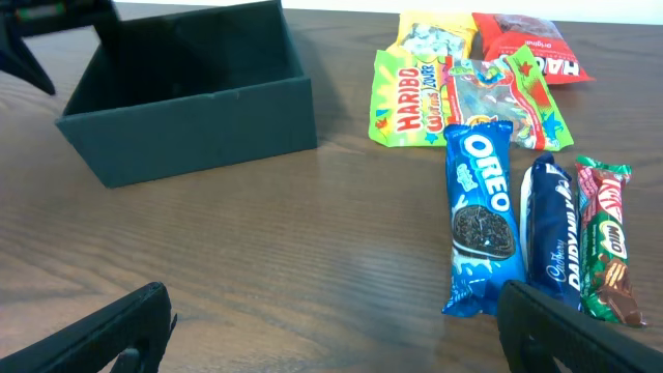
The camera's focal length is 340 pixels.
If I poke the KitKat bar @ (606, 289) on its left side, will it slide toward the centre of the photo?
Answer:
no
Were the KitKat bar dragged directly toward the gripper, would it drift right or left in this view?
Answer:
left
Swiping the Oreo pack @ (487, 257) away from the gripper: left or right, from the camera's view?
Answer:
right
